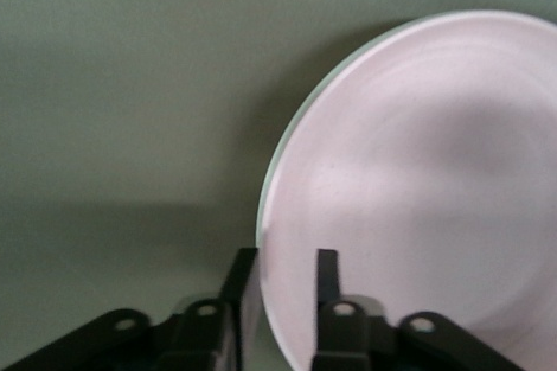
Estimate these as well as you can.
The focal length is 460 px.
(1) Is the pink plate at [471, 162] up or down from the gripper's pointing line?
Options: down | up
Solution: up
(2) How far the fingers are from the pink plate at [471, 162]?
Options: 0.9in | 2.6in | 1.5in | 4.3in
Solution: 4.3in
